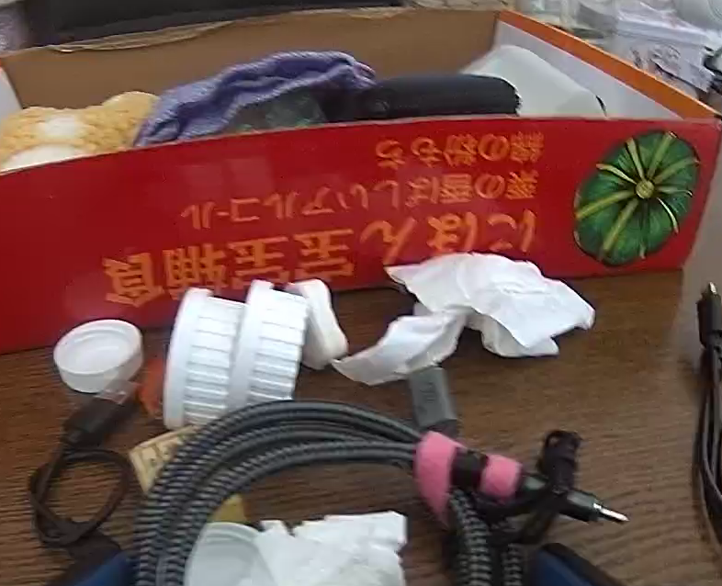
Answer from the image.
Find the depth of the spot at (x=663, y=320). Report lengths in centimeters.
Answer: 24.8 centimeters
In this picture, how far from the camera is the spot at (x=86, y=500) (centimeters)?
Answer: 17.3 centimeters
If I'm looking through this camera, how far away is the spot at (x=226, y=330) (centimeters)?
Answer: 17.8 centimeters
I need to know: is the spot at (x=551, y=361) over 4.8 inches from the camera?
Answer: yes
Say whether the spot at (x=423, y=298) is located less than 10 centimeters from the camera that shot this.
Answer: no
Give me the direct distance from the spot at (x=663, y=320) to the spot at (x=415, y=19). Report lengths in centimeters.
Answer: 26.5 centimeters
